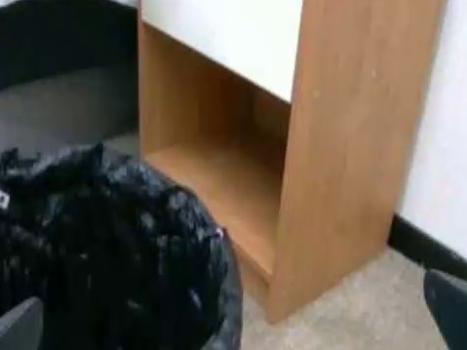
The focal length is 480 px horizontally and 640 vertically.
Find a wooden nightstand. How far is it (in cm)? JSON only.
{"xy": [290, 21], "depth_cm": 58.5}
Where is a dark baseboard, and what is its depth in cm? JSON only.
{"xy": [409, 241], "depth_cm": 88.4}
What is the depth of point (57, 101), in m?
0.971
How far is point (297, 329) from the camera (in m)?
0.760
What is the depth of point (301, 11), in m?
0.570
